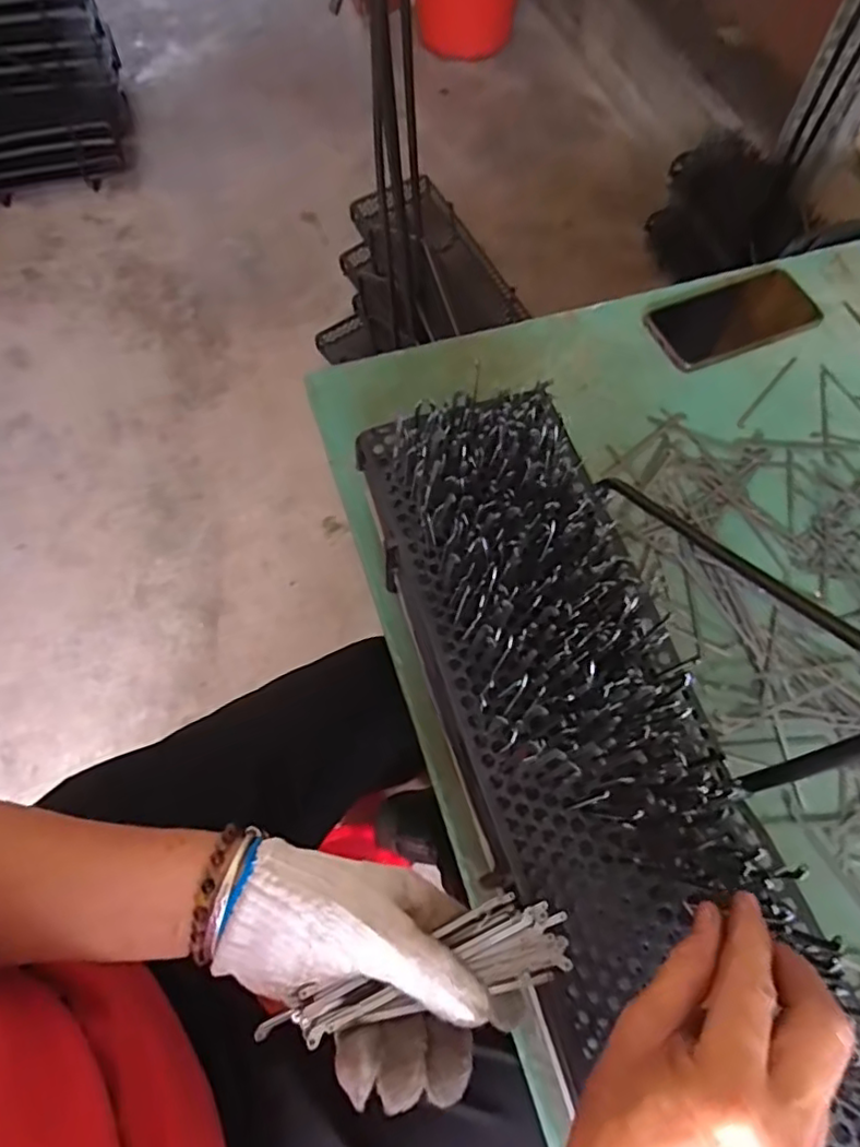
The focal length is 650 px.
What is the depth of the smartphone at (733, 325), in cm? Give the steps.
Edges: (659, 344), (806, 293)
Physical size across the line of sight: about 15.1 cm
Apparent size = sqrt((806 - 659)^2 + (344 - 293)^2) = 156 px
Distance from the camera = focal length * physical size / apparent size = 650 * 15.1 / 156 = 62.9 cm
